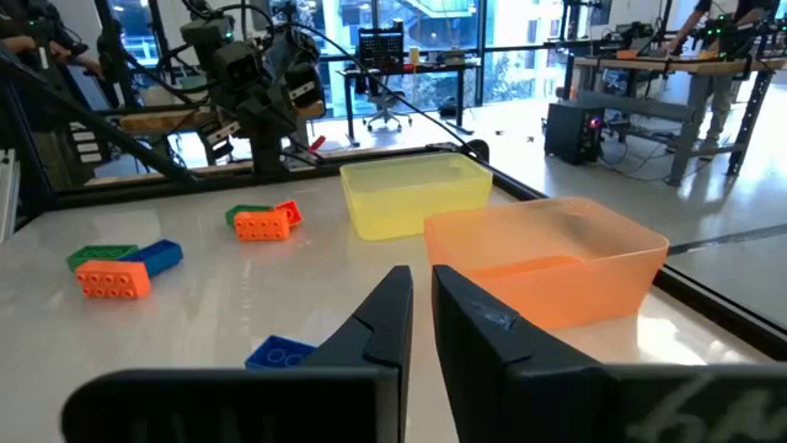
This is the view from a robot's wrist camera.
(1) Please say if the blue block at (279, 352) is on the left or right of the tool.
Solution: left
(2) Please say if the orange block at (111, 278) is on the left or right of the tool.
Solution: left
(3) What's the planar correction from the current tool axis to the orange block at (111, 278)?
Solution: 289 millimeters left, 140 millimeters down
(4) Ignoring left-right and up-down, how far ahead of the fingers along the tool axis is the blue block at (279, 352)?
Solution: 152 millimeters
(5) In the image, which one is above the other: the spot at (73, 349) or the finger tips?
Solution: the finger tips
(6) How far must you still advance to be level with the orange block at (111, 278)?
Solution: 251 millimeters
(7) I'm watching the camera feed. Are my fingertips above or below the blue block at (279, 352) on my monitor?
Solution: above
